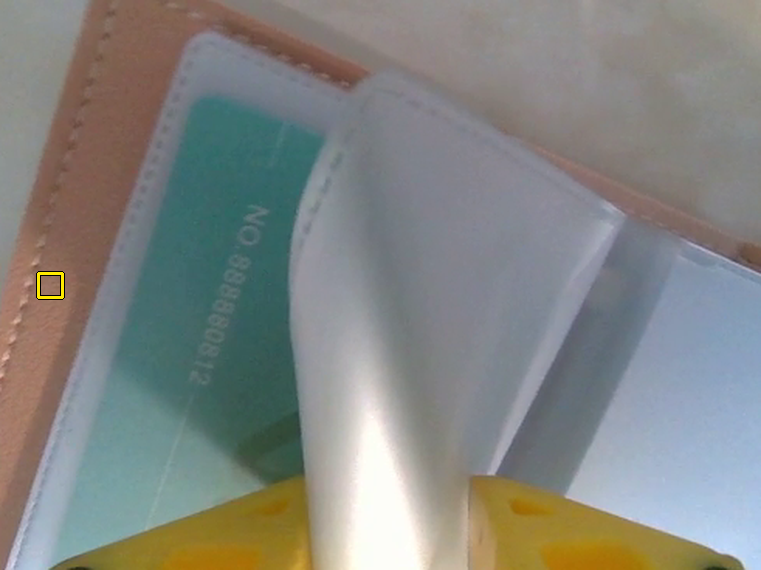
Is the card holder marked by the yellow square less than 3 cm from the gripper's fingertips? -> No
